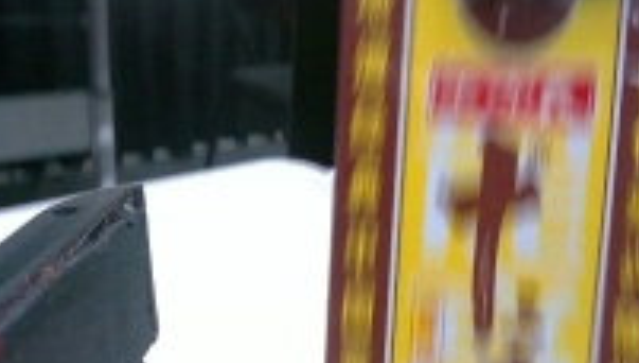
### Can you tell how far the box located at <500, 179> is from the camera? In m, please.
Somewhere near 0.10 meters.

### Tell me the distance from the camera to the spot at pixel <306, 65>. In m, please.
The spot at pixel <306, 65> sits about 1.61 meters away.

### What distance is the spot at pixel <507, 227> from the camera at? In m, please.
Around 0.11 meters.

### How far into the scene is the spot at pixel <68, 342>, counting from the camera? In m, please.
It's 0.09 meters away.

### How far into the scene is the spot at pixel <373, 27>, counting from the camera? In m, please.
Looks like 0.11 meters.

